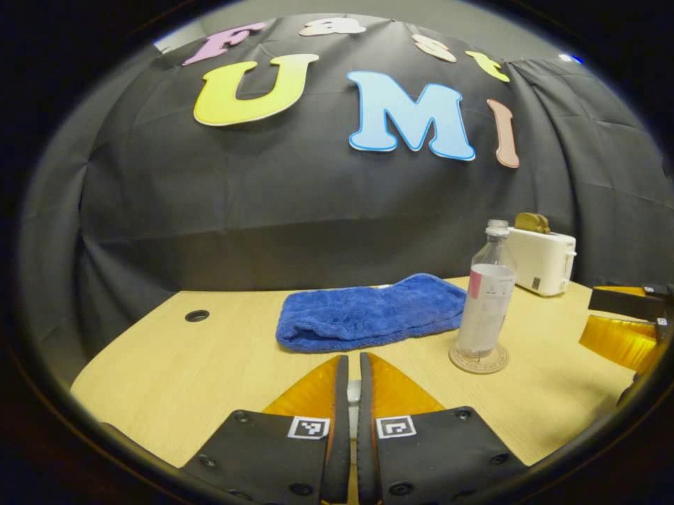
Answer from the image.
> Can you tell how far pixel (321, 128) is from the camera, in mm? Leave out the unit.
491
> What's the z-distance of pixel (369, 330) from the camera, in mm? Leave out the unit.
330
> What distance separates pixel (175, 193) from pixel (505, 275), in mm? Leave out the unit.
701
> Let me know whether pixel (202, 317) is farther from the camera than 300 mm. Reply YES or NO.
YES.
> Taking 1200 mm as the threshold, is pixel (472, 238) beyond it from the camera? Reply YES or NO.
NO.
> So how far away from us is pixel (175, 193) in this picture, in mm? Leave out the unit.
461
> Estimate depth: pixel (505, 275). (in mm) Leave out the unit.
205
